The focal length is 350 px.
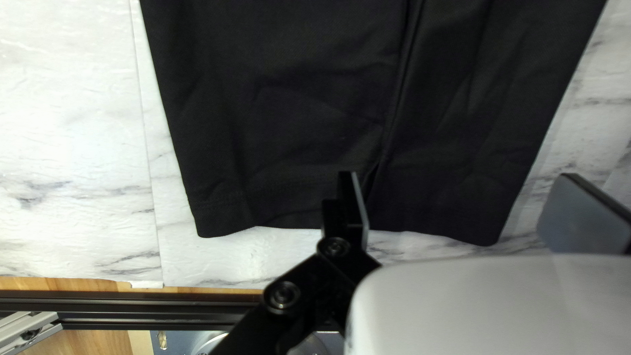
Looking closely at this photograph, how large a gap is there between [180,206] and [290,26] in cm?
13.3

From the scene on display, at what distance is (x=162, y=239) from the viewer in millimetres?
243

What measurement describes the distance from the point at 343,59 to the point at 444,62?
0.054 meters

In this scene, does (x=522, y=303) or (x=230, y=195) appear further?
(x=230, y=195)

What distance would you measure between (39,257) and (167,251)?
0.293 ft

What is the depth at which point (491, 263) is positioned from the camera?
0.257 ft

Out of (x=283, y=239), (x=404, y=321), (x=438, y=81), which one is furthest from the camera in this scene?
(x=283, y=239)

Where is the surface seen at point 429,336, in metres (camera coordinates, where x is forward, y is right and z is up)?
(0.065, 0.023, -0.029)

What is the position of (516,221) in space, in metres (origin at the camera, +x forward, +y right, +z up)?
(0.254, 0.155, -0.030)

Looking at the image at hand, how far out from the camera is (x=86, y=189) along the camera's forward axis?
220 millimetres

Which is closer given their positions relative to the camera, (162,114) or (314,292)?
(314,292)

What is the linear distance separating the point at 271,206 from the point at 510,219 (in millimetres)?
175

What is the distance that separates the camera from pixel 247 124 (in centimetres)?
19.9

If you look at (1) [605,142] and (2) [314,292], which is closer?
(2) [314,292]

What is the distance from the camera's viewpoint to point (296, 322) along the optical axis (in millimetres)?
94

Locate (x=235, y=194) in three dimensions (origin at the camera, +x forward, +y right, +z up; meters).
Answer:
(0.209, -0.042, -0.009)

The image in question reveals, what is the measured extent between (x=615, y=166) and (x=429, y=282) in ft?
0.807

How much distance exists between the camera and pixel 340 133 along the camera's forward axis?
205 millimetres

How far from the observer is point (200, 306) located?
0.275 m

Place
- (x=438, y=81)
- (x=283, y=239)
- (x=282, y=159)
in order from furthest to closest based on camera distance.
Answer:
(x=283, y=239) → (x=282, y=159) → (x=438, y=81)

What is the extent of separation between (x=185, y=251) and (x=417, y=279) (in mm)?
209

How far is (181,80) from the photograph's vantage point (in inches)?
7.12

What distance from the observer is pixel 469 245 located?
263 millimetres
